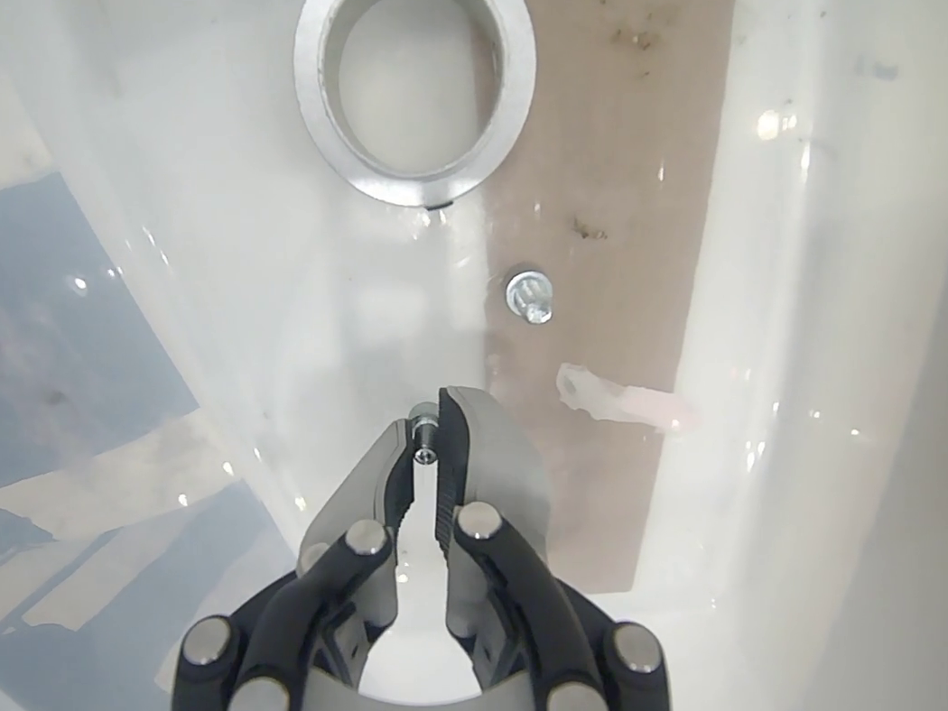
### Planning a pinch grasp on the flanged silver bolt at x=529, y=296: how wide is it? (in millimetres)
13 mm

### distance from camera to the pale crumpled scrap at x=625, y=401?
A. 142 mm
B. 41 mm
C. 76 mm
A

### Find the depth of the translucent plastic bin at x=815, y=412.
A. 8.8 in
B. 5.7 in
B

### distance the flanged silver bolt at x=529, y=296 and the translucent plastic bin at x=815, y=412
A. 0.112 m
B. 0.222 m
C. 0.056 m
A

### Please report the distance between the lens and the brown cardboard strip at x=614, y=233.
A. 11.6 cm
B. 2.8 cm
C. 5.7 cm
A

